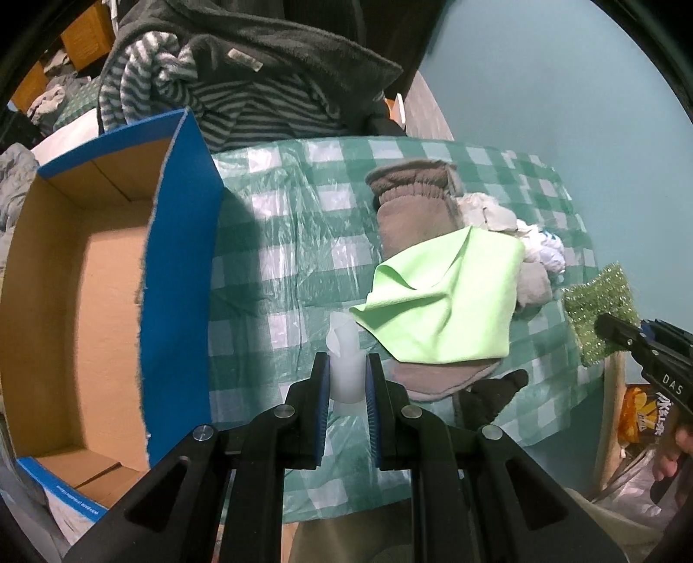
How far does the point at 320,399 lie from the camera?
89 millimetres

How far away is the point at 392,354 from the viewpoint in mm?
206

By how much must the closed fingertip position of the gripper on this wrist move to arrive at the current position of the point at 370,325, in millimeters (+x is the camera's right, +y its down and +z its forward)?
(21, -6, 89)

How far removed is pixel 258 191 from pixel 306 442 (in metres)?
0.239

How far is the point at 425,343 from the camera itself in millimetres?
193

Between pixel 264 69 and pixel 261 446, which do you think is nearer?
pixel 261 446

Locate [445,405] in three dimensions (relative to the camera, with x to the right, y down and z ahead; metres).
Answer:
(0.095, 0.107, 0.223)

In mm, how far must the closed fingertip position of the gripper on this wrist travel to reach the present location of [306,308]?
103

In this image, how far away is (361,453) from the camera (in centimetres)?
20.4

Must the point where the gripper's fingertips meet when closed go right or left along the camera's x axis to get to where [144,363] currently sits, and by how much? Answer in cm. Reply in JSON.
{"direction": "left", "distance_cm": 9.9}

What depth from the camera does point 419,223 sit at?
0.199m

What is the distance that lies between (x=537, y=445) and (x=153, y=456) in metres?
0.373

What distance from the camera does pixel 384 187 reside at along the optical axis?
21.0cm

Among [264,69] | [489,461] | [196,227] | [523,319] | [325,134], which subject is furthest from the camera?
[325,134]

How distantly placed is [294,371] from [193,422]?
0.095 metres

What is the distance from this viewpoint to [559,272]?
0.754 feet

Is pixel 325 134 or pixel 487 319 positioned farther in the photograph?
pixel 325 134

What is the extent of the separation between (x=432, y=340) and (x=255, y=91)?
1.509 feet

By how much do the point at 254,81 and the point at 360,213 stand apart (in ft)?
1.078

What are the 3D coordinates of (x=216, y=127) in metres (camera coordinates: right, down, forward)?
(-0.228, -0.290, 0.365)

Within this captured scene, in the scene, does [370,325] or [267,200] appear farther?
[267,200]

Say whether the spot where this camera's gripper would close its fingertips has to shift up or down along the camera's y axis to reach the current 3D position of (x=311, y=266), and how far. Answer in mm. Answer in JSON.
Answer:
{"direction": "up", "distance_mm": 57}

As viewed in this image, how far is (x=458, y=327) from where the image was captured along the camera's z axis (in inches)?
7.83

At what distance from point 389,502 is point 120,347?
30.6cm

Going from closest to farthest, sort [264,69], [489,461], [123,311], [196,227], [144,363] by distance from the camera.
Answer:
[489,461]
[144,363]
[196,227]
[123,311]
[264,69]

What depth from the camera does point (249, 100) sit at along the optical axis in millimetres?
349

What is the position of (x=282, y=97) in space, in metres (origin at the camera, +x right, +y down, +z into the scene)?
(-0.107, -0.332, 0.357)
